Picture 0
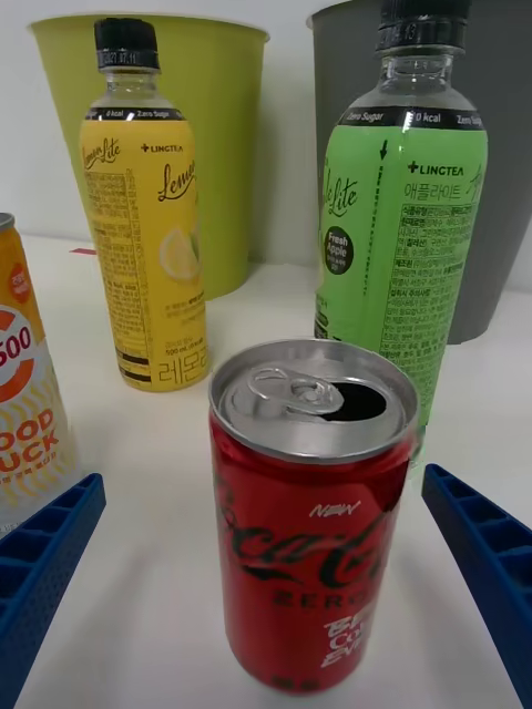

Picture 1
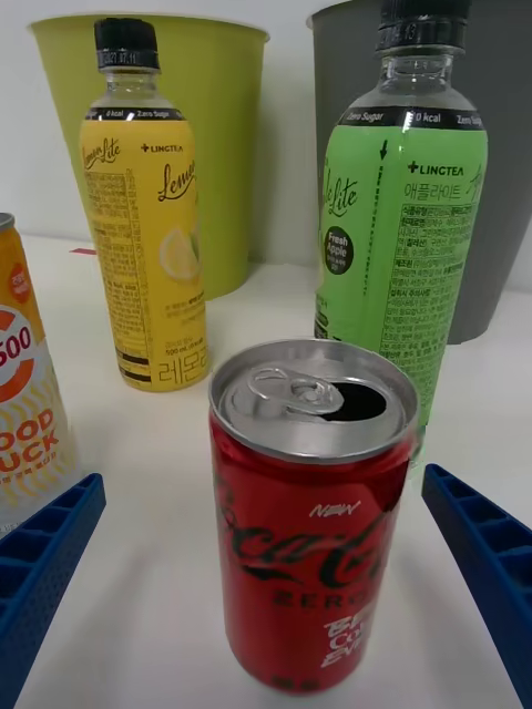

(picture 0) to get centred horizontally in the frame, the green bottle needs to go left.
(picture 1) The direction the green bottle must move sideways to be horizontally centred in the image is left.
